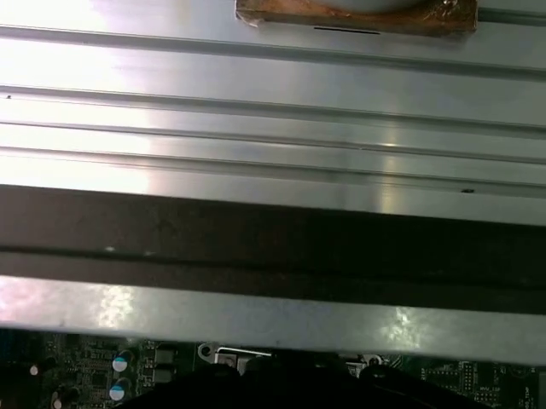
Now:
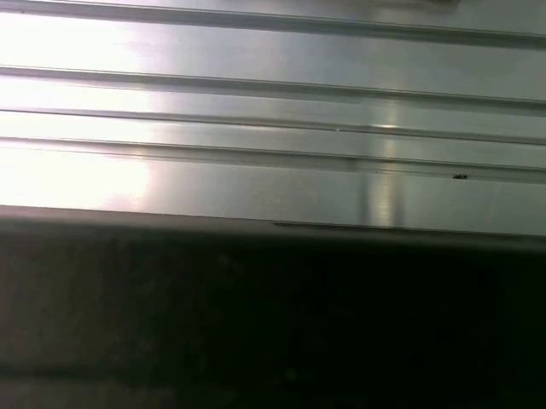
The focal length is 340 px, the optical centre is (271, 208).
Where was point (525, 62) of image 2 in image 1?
[523, 92]
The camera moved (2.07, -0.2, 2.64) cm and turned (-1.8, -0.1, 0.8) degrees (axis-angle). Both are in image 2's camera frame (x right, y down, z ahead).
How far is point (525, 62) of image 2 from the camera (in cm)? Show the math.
Same point in image 1: (523, 92)
Lens distortion: small
Without the rotation = (523, 92) rotated by (1.8, 0.1, -0.8) degrees = (525, 76)
Disparity in y = 76 - 62 = 14 px
Pixels from centre = 76 - 208 = -132 px
Depth = (focal length * move down - pixels from centre * move ahead) / disparity = (340 * (-0.2) - (-132) * 2.64) / 14 = (-68 - (-348.48)) / 14 = 280.48 / 14 = 20.0 cm
